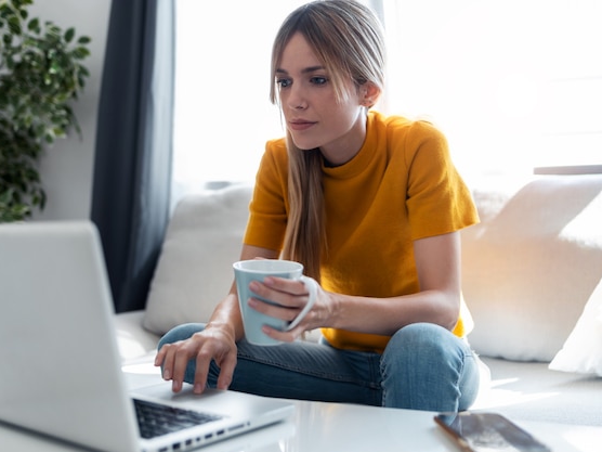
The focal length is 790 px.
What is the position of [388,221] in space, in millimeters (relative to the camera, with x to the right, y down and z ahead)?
(168, -8, 1538)

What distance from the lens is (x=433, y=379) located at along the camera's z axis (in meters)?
1.19

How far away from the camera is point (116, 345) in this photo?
754mm

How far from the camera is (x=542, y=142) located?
2.31 metres

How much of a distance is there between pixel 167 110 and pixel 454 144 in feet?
3.29

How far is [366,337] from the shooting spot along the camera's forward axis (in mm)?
1493

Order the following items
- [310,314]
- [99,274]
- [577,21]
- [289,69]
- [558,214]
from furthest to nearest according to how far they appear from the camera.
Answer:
[577,21] > [558,214] > [289,69] > [310,314] > [99,274]

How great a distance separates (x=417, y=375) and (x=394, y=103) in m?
1.32

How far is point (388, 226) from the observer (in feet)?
5.05

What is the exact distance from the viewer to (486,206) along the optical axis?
2.01m

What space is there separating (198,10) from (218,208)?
0.79 meters

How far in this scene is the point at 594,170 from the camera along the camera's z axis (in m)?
2.28

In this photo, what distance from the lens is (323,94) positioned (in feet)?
4.93

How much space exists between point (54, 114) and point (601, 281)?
6.31ft

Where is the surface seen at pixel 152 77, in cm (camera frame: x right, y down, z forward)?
(-50, -50, 268)

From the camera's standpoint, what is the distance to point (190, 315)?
230 cm

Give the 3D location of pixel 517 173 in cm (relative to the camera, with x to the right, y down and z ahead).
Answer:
(62, -15, 229)

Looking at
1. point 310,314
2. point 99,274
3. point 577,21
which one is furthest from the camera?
point 577,21

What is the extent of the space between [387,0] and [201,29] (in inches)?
27.8

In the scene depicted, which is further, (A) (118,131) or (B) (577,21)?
(A) (118,131)

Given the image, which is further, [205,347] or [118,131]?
[118,131]

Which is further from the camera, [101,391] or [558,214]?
[558,214]

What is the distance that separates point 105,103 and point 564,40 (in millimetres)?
1531
